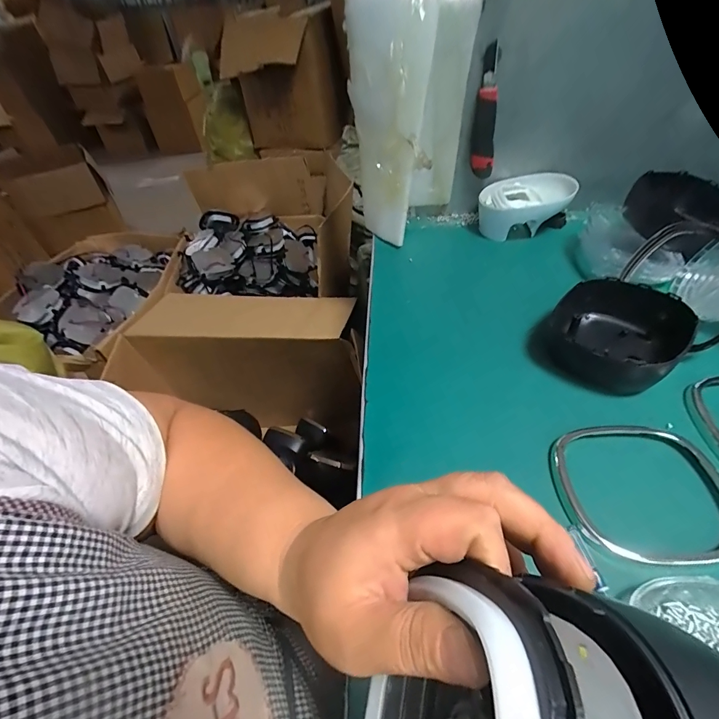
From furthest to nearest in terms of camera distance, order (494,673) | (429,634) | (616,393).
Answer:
1. (616,393)
2. (429,634)
3. (494,673)

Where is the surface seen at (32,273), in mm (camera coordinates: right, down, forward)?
(-1147, -303, 1336)

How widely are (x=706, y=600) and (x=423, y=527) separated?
31.7 cm

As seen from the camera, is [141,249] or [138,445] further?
[141,249]

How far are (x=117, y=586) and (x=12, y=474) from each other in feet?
0.25

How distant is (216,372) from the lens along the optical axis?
43.98 inches

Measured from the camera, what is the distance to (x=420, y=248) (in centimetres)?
72.1

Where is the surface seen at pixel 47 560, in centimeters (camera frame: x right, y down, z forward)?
(-14.4, 9.3, 17.6)

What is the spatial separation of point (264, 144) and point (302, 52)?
2.118 feet

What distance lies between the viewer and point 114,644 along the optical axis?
0.581 ft

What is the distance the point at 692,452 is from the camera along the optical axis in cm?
38.5

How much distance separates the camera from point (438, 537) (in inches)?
6.07

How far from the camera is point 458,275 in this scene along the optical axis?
0.71 meters

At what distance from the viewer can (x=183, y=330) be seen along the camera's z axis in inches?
39.59

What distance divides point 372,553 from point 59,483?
0.554ft

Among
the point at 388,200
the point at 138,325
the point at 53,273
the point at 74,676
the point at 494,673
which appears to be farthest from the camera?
the point at 53,273

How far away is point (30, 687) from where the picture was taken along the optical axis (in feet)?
0.48

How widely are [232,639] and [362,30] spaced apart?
751 mm

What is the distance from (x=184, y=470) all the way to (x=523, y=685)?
241 millimetres

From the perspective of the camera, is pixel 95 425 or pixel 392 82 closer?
pixel 95 425

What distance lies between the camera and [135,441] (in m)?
0.26

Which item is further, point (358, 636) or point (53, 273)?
point (53, 273)

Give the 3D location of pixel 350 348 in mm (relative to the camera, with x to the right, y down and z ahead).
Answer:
(-21, -26, 906)
